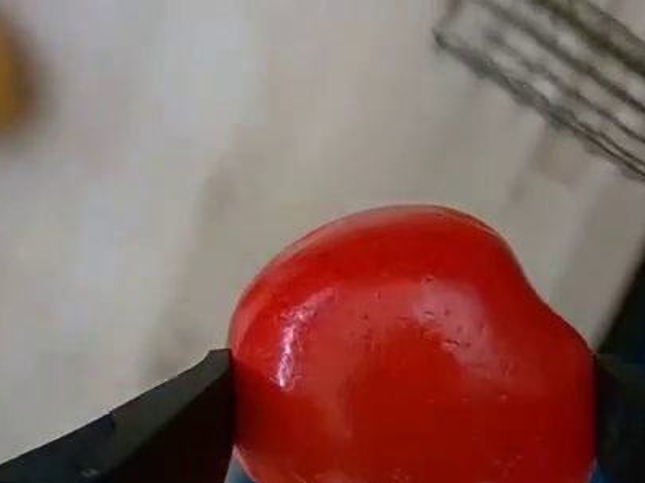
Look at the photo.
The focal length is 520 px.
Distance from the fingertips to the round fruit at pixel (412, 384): 19 mm.
